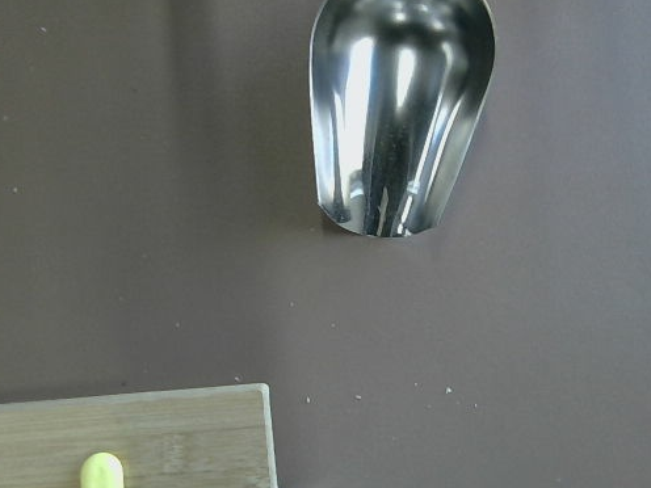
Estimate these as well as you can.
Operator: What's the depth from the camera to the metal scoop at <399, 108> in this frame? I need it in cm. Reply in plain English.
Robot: The distance from the camera to the metal scoop at <399, 108> is 32.6 cm.
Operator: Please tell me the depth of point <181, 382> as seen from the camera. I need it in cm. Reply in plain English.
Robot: From the viewpoint of this photo, point <181, 382> is 35.5 cm away.
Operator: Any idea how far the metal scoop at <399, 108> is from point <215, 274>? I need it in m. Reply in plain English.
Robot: The distance of the metal scoop at <399, 108> from point <215, 274> is about 0.141 m.
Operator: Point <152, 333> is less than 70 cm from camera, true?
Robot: Yes
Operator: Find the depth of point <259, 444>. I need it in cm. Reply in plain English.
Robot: The distance between the lens and point <259, 444> is 33.7 cm.
